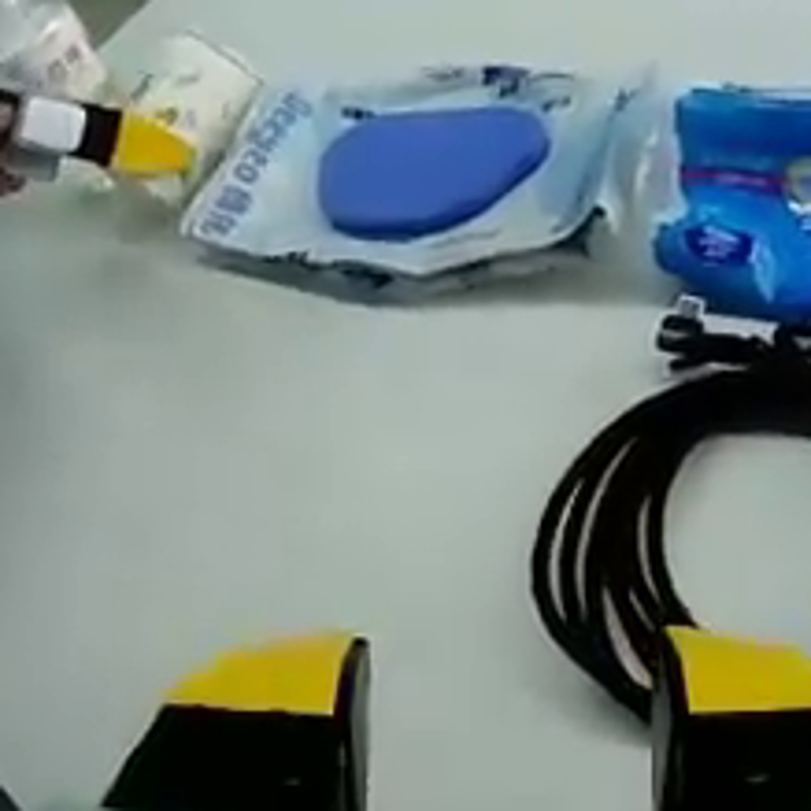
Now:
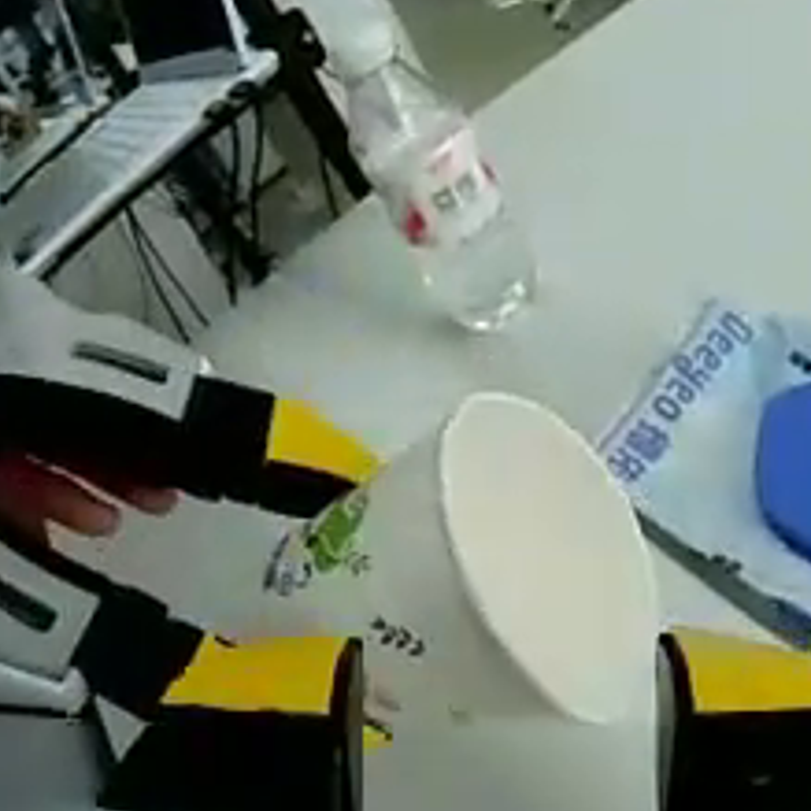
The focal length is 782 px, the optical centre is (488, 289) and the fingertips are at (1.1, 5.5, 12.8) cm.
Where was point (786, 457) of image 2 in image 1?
[343, 177]
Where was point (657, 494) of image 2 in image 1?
[243, 234]
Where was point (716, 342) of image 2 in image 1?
[281, 117]
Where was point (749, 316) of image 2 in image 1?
[309, 95]
